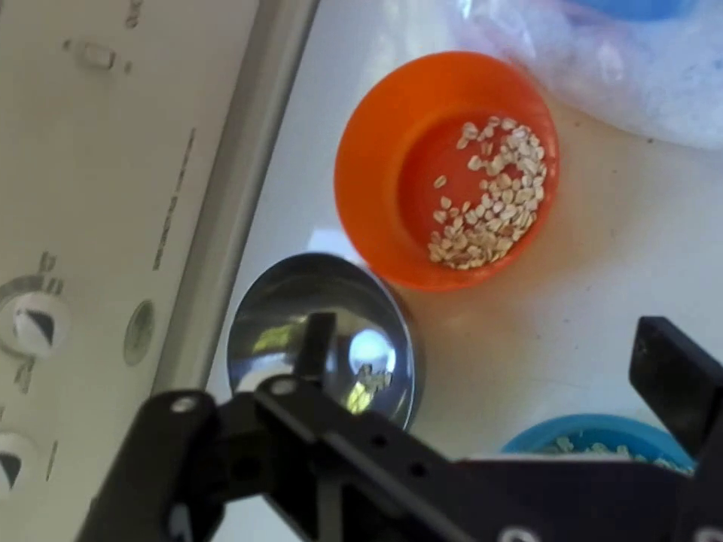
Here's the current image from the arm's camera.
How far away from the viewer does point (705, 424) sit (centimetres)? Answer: The depth is 12.3 cm.
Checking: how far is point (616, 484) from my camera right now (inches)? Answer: That's 3.5 in.
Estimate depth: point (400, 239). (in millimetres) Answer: It's 323 mm away.
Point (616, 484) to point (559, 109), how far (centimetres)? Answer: Close to 24.9 cm.
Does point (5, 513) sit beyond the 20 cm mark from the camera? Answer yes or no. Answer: Yes
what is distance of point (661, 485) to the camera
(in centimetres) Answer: Depth: 8.8 cm.
